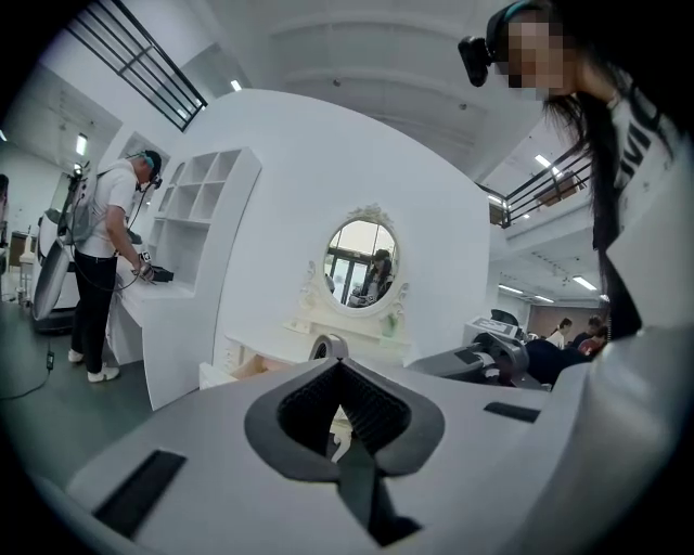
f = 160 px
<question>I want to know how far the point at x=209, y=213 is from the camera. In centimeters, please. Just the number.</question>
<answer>100.9</answer>
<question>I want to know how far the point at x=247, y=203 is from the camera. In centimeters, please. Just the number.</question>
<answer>111.9</answer>
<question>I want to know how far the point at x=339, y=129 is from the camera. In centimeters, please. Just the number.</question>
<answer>109.9</answer>
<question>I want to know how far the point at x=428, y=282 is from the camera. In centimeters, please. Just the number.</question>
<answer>92.4</answer>
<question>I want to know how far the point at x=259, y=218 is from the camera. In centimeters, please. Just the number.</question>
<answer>109.4</answer>
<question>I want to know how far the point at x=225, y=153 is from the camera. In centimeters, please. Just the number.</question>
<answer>92.7</answer>
